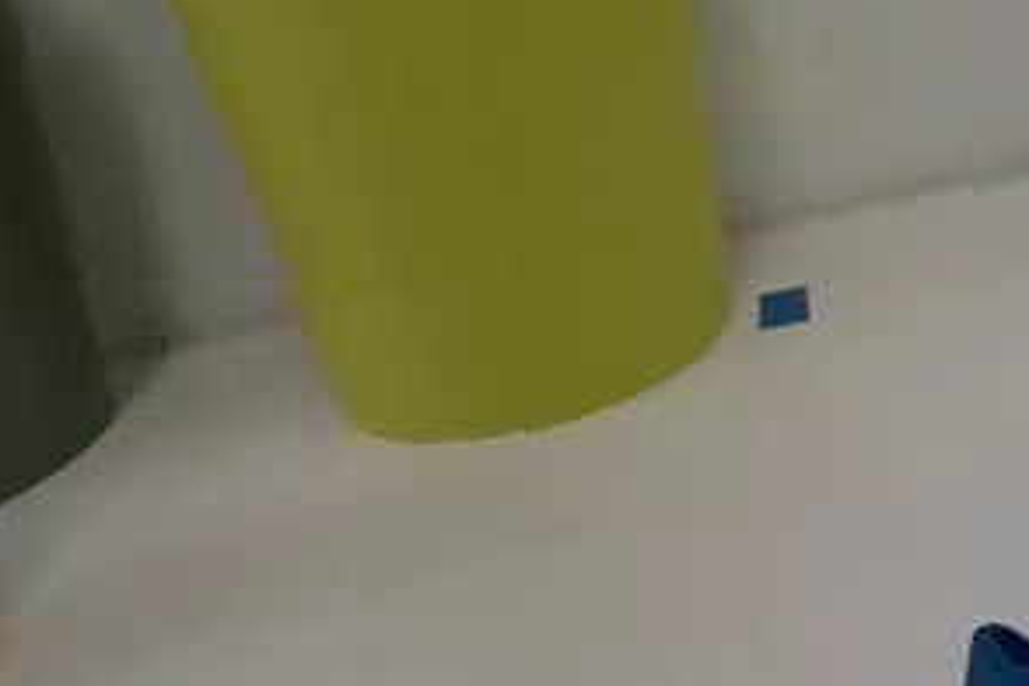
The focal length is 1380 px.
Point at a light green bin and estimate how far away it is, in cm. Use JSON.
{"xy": [453, 26], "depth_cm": 42.5}
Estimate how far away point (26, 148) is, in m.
0.563
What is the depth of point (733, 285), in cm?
54.1
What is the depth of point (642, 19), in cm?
46.6
